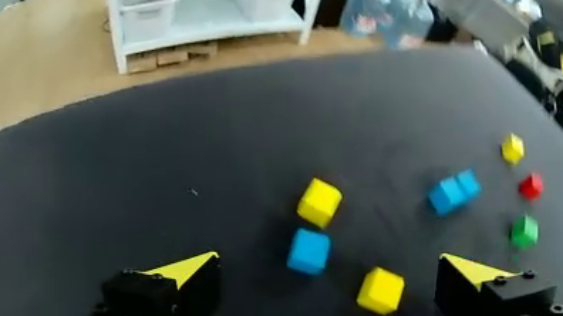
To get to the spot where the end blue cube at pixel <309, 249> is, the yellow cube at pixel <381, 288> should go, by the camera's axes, 6.6 cm left, 3.7 cm up and 0.7 cm forward.
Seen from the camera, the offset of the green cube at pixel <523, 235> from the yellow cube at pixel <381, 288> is 22.6 cm right, 0.5 cm up and 9.3 cm forward.
